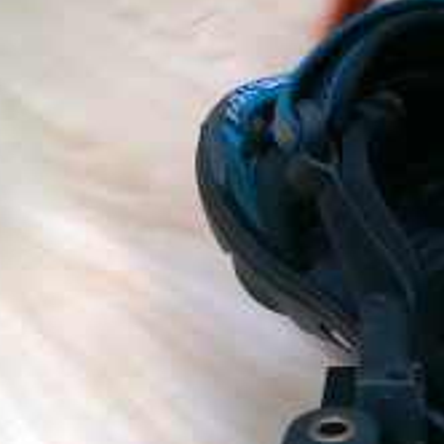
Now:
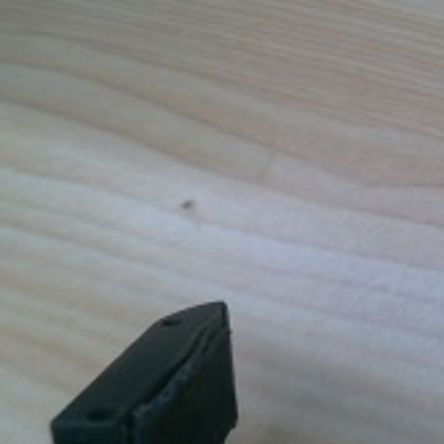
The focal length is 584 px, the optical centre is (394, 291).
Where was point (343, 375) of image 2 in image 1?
out of view
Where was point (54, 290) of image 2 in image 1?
out of view
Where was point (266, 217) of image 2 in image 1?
out of view
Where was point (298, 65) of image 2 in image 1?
out of view
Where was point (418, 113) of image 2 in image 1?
out of view
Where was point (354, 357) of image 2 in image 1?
out of view
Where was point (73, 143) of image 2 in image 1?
out of view
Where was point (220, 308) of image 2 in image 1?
on the gripper
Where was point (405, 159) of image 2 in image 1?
out of view
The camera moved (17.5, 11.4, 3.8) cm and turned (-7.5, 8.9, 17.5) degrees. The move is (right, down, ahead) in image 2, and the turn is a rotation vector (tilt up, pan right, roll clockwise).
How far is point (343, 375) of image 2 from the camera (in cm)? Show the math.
In image 1: out of view, so can't triangulate
Depth ≈ 11.5 cm
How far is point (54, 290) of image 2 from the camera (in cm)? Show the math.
In image 1: out of view, so can't triangulate
Depth ≈ 12.7 cm
